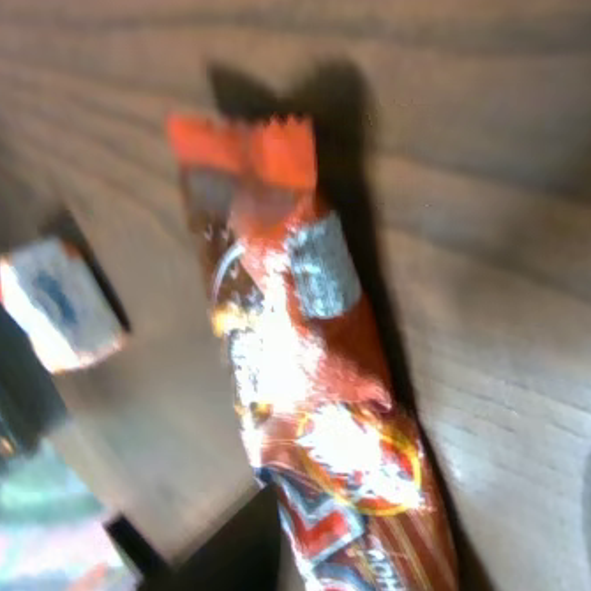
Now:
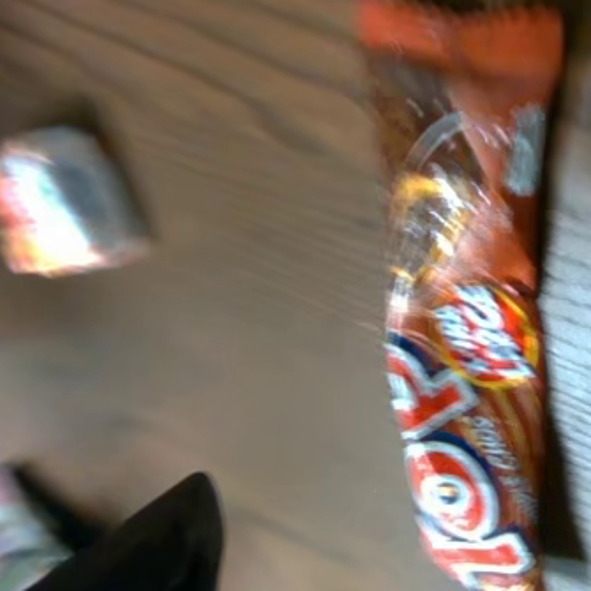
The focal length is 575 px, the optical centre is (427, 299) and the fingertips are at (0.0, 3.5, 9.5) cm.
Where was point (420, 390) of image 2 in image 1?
[303, 522]
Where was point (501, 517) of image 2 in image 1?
out of view
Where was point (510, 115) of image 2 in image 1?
[279, 236]
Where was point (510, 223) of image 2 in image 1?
[322, 350]
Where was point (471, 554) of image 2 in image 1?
out of view
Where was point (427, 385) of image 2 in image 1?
[309, 517]
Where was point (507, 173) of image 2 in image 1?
[295, 299]
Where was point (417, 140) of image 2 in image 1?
[213, 271]
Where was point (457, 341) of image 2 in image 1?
[333, 468]
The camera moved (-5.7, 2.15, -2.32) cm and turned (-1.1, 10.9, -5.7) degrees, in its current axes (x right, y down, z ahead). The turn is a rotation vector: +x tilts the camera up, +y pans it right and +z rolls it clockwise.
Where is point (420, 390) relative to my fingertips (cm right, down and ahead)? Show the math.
Match in image 1: (303, 522)
Lens distortion: small
Without the rotation = (303, 522) rotated by (1.1, -10.9, 5.7) degrees = (161, 504)
Disparity in x = 161 - 420 = -259 px
Pixels from centre = 161 - 427 = -266 px
Depth = (focal length * move right - pixels from centre * move ahead) / disparity = (575 * (-5.7) - (-266) * (-2.32)) / (-259) = (-3277.5 - 617.12) / (-259) = -3894.62 / (-259) = 15.0 cm
Right of the camera = (x - centre x) * depth / focal length = (420 - 427) * 15.0 / 575 = -0.2 cm
Down from the camera = (y - centre y) * depth / focal length = (390 - 299) * 15.0 / 575 = 2.4 cm
Offset = (right, down, depth) - fingertips = (-0.2, 2.4, 15.0) - (0.0, 3.5, 9.5) = (-0.2, -1.1, 5.5) cm
Is that point where the fingertips would close? no
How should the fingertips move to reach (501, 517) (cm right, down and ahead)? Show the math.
Match in image 1: out of view, so can't triangulate
Depth by eye ≈ 15.4 cm
Right of the camera = (x - centre x) * depth / focal length = (501 - 427) * 15.4 / 575 = 2.0 cm
Down from the camera = (y - centre y) * depth / focal length = (517 - 299) * 15.4 / 575 = 5.8 cm
Offset = (right, down, depth) - fingertips = (2.0, 5.8, 15.4) - (0.0, 3.5, 9.5) = (2.0, 2.3, 5.9) cm
Is that point where the fingertips would close? no
